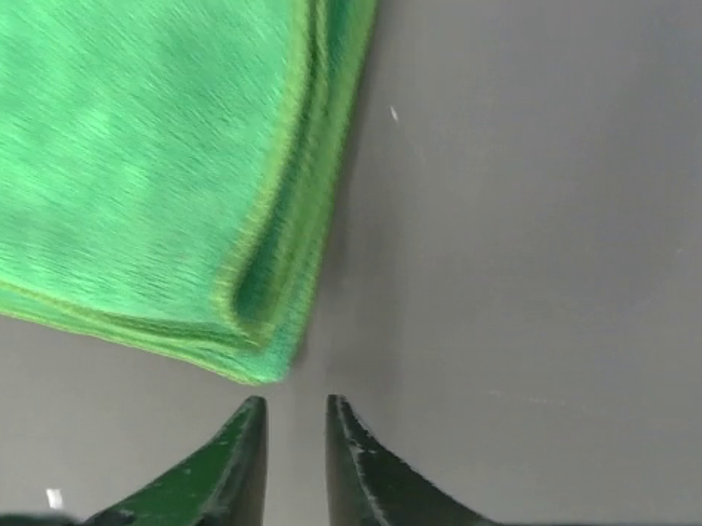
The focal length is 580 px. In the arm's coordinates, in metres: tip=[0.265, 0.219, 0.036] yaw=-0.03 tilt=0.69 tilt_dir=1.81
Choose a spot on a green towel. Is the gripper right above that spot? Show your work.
Green towel: pixel (95, 152)
Where the gripper would land: (313, 380)
Offset right in the image ≈ -0.057 m
Offset up in the image ≈ 0.064 m
Image right, in the arm's axes = (cos(yaw), sin(yaw)) = (cos(-0.03), sin(-0.03)) = (1.000, -0.030)
Image up, in the arm's axes = (-sin(yaw), cos(yaw)) = (0.030, 1.000)
Move = offset right × image right + offset up × image up = -0.057 × (1.000, -0.030) + 0.064 × (0.030, 1.000) = (-0.055, 0.066) m
New position = tip + move = (0.265, 0.219) + (-0.055, 0.066) = (0.210, 0.285) m
Distance to move = √((-0.055)² + 0.066²) = 0.086 m
Lined up (within 0.02 m)? 0.086 ≥ 0.02, so no
